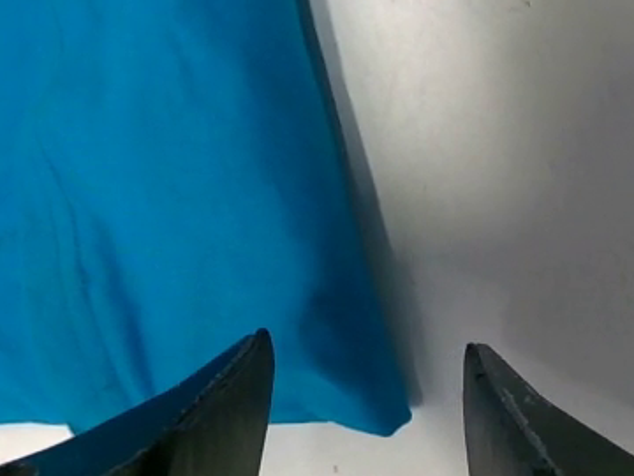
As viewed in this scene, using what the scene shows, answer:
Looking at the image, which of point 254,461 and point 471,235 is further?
point 471,235

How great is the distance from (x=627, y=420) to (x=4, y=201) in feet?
0.740

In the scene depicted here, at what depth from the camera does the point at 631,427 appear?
137mm

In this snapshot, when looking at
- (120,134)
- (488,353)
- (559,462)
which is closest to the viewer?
(559,462)

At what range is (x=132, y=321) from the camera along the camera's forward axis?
199mm

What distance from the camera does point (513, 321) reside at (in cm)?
15.1

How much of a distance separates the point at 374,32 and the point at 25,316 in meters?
0.178

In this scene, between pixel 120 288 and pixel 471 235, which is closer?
pixel 471 235

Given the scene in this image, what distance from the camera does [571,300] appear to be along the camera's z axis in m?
0.141

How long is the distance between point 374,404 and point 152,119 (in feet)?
0.288

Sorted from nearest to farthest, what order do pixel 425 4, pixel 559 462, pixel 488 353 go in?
pixel 559 462 < pixel 488 353 < pixel 425 4

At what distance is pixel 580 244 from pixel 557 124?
0.025 m

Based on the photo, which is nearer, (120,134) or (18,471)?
(18,471)

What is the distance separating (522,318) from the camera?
14.9 centimetres

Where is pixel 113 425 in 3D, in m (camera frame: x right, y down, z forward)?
(-0.028, 0.026, 0.097)

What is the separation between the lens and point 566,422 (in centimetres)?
9.4

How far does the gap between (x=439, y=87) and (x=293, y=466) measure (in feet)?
0.396

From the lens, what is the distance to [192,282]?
0.600ft

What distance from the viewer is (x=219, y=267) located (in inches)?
6.97

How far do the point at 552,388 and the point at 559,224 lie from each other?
0.037 metres

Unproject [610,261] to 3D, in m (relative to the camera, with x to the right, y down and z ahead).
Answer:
(0.060, 0.005, 0.134)

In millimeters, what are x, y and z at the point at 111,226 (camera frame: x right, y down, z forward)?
(-55, -3, 194)

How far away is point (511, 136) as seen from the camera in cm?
14.4
